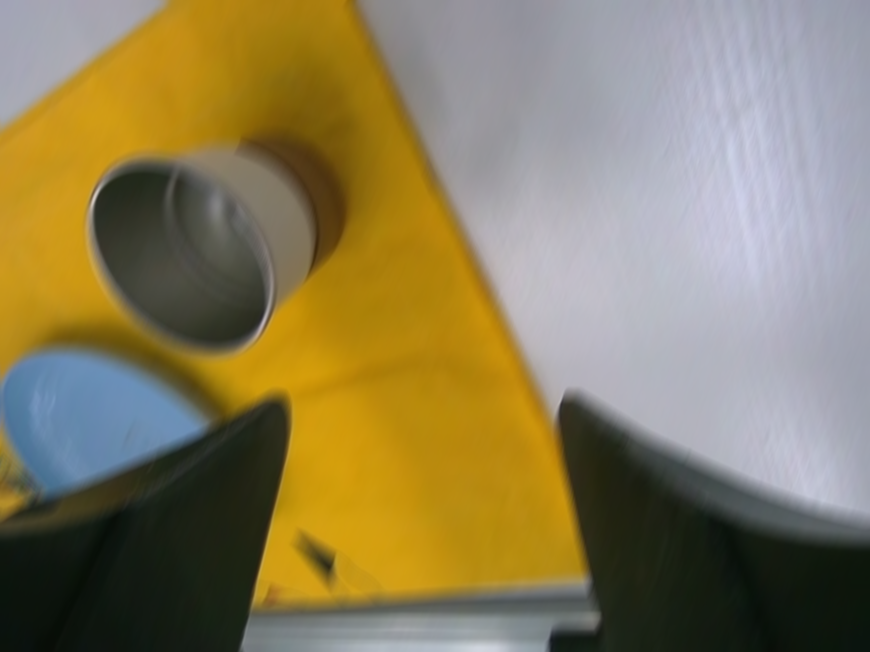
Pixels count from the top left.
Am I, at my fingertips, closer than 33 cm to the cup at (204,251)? Yes.
